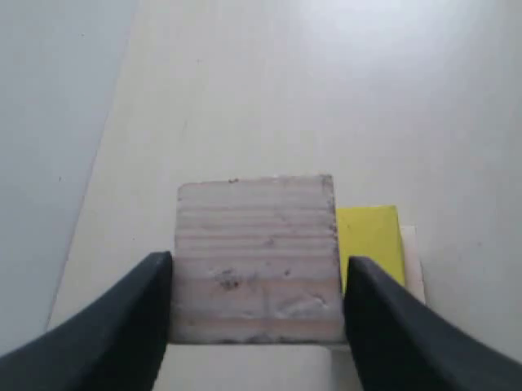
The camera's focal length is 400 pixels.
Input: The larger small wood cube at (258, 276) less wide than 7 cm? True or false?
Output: true
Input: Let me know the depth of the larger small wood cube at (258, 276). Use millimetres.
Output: 112
